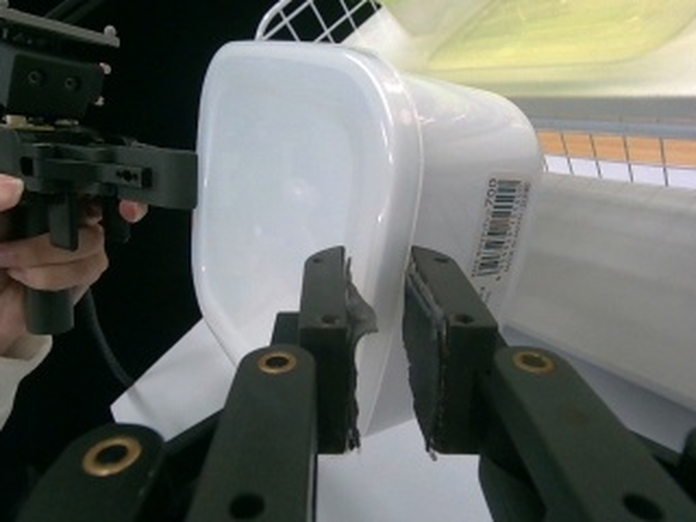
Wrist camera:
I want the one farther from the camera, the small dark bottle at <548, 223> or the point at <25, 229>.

This photo doesn't show any small dark bottle.

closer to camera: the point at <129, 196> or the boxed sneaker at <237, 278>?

I can't find the boxed sneaker in this picture.

